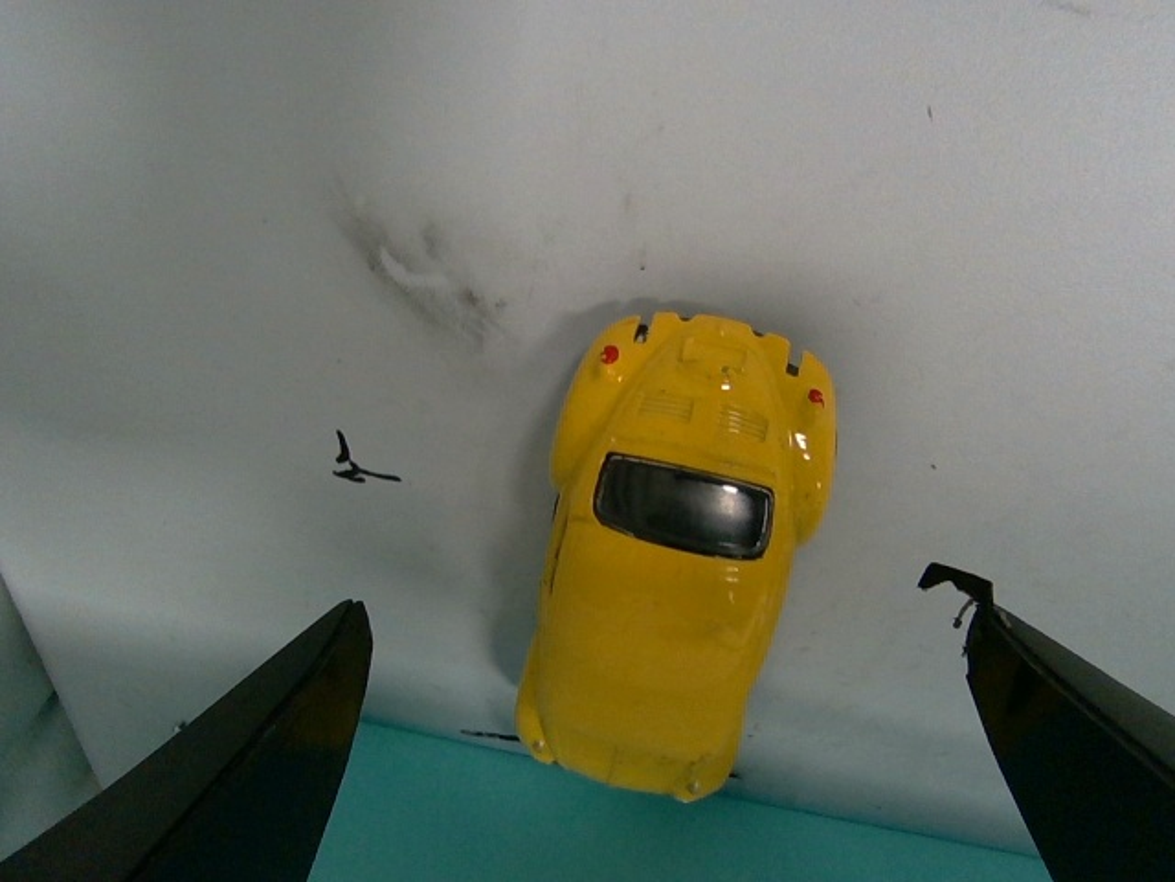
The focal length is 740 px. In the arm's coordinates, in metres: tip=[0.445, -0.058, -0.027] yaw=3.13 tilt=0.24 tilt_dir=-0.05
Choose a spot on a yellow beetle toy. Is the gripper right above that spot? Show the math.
Yellow beetle toy: pixel (680, 554)
Spot straight below the gripper: (658, 575)
Offset right in the image ≈ 0.003 m
Offset up in the image ≈ 0.003 m
Image right, in the arm's axes = (cos(yaw), sin(yaw)) = (cos(3.13), sin(3.13)) = (-1.000, 0.012)
Image up, in the arm's axes = (-sin(yaw), cos(yaw)) = (-0.012, -1.000)
Move = offset right * image right + offset up * image up = 0.003 * (-1.000, 0.012) + 0.003 * (-0.012, -1.000) = (-0.003, -0.003) m
Goal = tip + move = (0.445, -0.058) + (-0.003, -0.003) = (0.442, -0.061) m
Distance to move = sqrt((-0.003)^2 + (-0.003)^2) = 0.004 m
Lined up (within 0.02 m)? 0.004 < 0.02, so yes
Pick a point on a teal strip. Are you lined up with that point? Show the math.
Teal strip: pixel (553, 836)
Spot straight below the gripper: (658, 575)
Offset right in the image ≈ -0.019 m
Offset up in the image ≈ -0.091 m
Image right, in the arm's axes = (cos(yaw), sin(yaw)) = (cos(3.13), sin(3.13)) = (-1.000, 0.012)
Image up, in the arm's axes = (-sin(yaw), cos(yaw)) = (-0.012, -1.000)
Move = offset right * image right + offset up * image up = -0.019 * (-1.000, 0.012) + (-0.091) * (-0.012, -1.000) = (0.020, 0.091) m
Goal = tip + move = (0.445, -0.058) + (0.020, 0.091) = (0.465, 0.033) m
Distance to move = sqrt(0.020^2 + 0.091^2) = 0.093 m
Lined up (within 0.02 m)? 0.093 >= 0.02, so no
